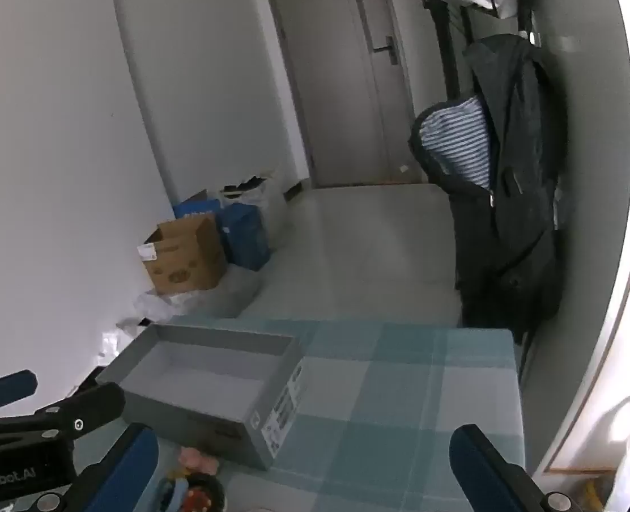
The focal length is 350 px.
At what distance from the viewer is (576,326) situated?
1.175ft

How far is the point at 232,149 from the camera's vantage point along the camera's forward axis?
6.124 ft

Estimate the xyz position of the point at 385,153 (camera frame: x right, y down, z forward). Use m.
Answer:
(0.504, -0.752, 2.435)

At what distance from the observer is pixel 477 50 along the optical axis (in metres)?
0.378

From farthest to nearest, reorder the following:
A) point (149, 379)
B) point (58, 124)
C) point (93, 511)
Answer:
point (58, 124), point (149, 379), point (93, 511)

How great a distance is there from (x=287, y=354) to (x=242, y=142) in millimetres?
1891

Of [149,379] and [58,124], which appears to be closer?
[149,379]

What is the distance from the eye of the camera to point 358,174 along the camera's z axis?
8.481 feet

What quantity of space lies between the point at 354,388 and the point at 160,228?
3.941 feet

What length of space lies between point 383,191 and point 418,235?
0.808m

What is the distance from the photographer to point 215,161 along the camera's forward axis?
1730 millimetres

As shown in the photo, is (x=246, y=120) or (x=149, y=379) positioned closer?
(x=149, y=379)

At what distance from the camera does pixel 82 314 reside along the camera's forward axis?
3.187 feet

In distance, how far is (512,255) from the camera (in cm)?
43.5

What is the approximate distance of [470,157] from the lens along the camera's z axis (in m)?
0.438

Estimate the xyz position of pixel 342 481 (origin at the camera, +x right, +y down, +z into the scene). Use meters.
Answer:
(0.021, 0.157, 0.209)

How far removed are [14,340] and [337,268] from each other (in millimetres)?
1217

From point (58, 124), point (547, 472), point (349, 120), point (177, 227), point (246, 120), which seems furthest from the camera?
point (349, 120)

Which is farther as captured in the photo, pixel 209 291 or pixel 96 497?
pixel 209 291

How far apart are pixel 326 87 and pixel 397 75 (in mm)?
518

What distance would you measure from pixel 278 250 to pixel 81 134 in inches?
41.92

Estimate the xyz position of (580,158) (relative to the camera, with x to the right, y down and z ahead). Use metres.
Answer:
(0.331, -0.143, 0.338)

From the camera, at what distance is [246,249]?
1459mm
